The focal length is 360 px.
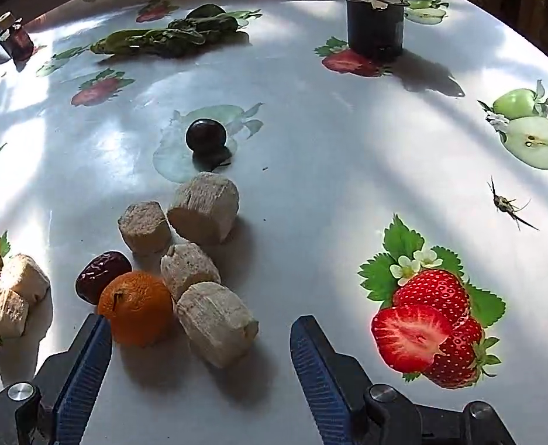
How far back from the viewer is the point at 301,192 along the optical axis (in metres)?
0.21

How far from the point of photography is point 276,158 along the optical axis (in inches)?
9.17

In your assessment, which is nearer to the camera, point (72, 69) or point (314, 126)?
point (314, 126)

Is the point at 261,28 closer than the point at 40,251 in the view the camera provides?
No

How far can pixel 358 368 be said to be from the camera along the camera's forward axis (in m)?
0.09

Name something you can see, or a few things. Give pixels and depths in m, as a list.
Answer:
- table (321, 150): 0.234 m
- black cup (374, 21): 0.288 m
- date (103, 275): 0.163 m
- dark round fruit (206, 134): 0.230 m
- pale chunk (217, 323): 0.138 m
- small jar (16, 36): 0.476 m

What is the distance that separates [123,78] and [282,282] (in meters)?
0.30

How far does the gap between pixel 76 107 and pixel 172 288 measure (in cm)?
26.8

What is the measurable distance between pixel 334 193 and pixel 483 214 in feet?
0.31

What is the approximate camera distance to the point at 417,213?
0.20 metres

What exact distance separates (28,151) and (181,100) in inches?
6.14

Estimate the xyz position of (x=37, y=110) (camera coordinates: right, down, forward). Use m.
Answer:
(-0.262, -0.131, 0.329)

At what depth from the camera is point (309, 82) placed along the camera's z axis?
29.3 centimetres

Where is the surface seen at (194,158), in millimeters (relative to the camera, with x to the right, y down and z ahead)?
(-54, -44, 240)

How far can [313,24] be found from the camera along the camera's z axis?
0.38 meters

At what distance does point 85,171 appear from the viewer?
0.804 feet

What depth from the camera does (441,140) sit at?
23.4 centimetres

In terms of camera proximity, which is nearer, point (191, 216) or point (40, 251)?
point (191, 216)
